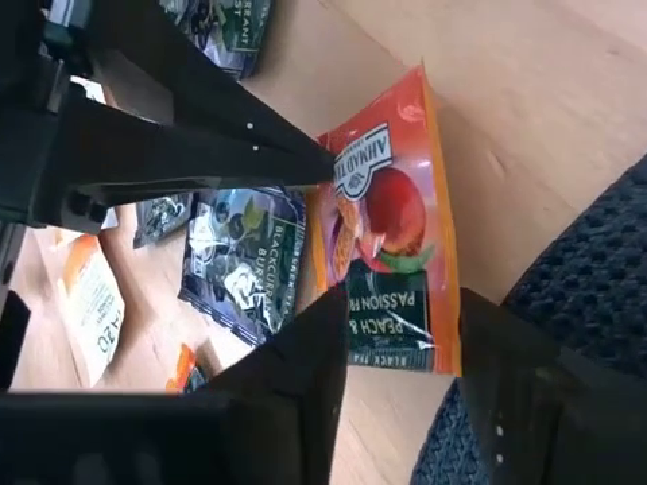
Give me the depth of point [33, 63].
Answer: Around 0.113 m.
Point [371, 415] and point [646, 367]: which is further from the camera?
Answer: Point [371, 415].
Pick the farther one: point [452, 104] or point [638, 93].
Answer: Point [452, 104].
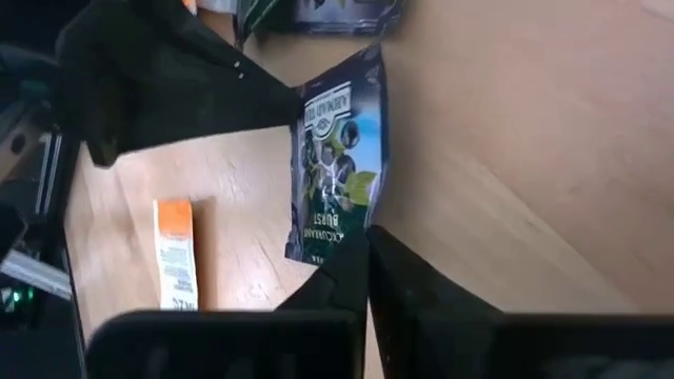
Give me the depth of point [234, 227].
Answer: Around 0.185 m.
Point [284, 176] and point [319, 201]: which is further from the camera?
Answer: Point [284, 176].
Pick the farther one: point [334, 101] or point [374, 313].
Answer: Point [334, 101].
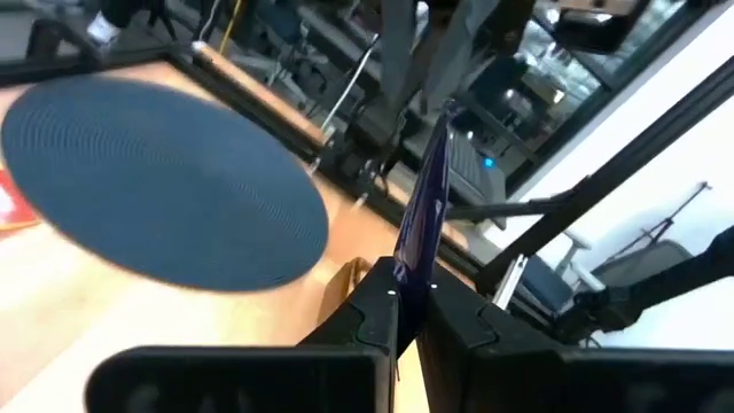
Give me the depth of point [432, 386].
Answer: Around 0.084 m.
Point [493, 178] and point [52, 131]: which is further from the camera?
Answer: Point [493, 178].
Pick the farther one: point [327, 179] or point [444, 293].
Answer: Point [327, 179].
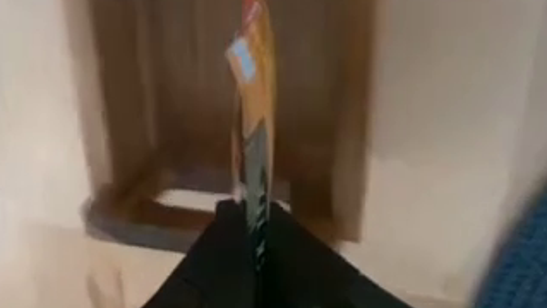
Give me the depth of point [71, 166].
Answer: Around 0.220 m.
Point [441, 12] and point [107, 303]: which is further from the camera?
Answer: Point [107, 303].
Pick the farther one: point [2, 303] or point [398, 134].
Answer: Point [2, 303].
